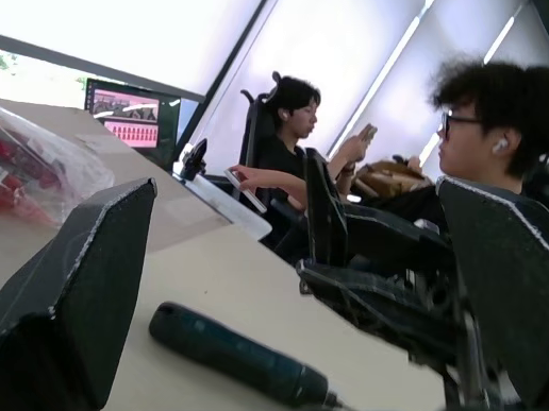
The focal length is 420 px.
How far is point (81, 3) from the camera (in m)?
0.962
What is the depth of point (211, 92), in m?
1.478
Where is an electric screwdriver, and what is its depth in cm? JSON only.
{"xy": [233, 358], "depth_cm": 37.1}
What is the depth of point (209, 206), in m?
0.753
